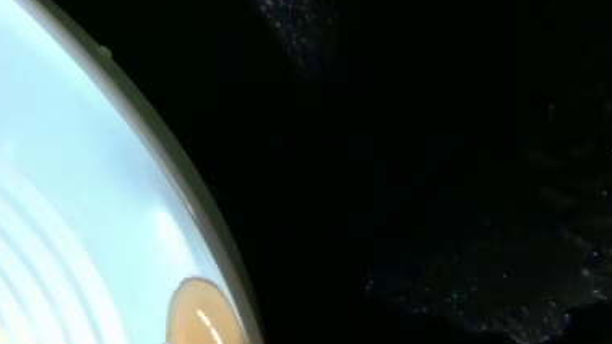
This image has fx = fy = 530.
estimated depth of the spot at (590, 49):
0.067 meters
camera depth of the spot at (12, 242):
0.090 meters
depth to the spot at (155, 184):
0.082 meters
